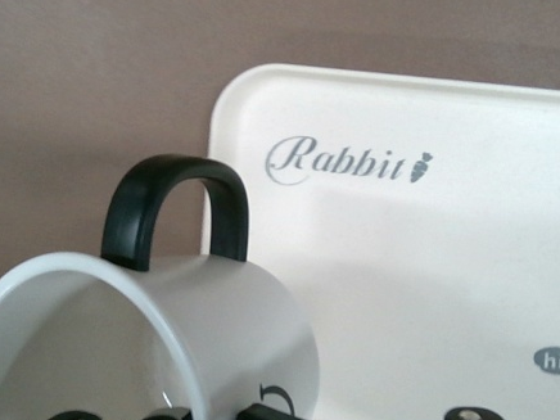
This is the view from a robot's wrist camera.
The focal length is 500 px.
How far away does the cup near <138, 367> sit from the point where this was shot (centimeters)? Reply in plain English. About 19.9 cm.
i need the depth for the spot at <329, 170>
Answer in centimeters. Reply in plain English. About 27.2 cm from the camera.
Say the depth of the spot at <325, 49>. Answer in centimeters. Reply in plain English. The camera is 26.5 cm from the spot at <325, 49>.
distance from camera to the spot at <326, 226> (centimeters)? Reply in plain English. Somewhere near 27.7 cm.
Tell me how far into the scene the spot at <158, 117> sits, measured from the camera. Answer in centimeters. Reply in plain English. 28.4 cm or so.
